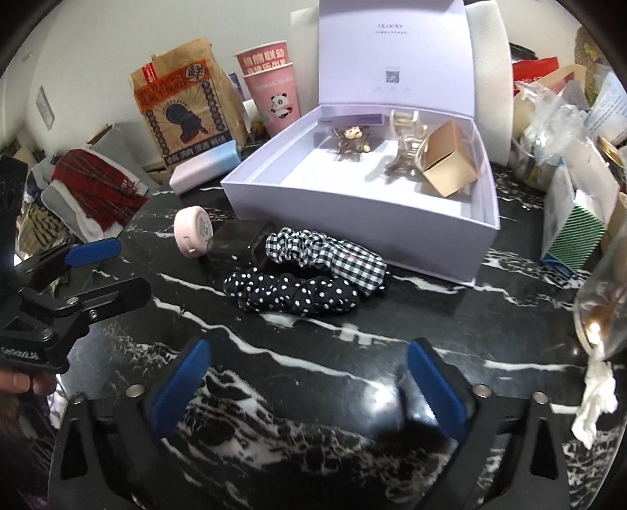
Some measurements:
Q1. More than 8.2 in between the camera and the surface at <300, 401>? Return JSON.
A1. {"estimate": false}

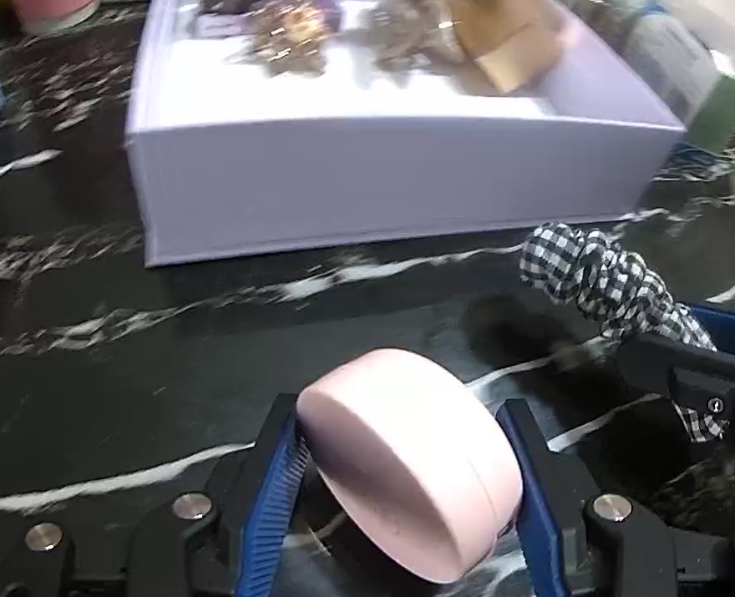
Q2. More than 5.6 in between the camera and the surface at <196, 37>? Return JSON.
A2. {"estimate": true}

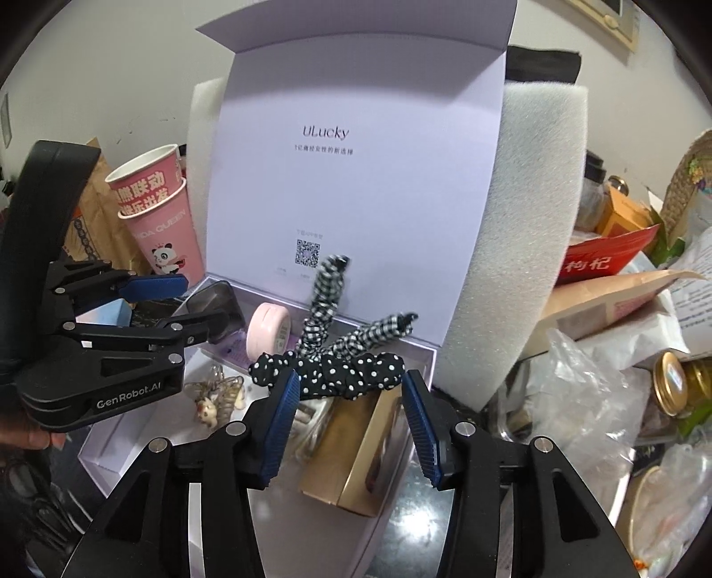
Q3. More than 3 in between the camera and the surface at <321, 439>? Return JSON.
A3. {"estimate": true}

